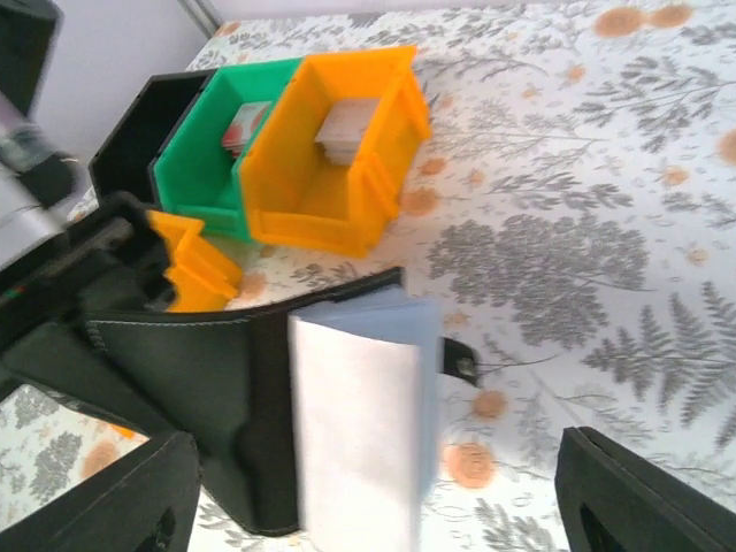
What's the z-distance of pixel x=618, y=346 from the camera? 30.2cm
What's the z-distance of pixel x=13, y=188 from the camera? 13.3cm
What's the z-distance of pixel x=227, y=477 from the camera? 19.5cm
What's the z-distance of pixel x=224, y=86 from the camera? 53.3cm
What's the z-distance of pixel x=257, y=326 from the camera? 18.0cm
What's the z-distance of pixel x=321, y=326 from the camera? 17.6cm
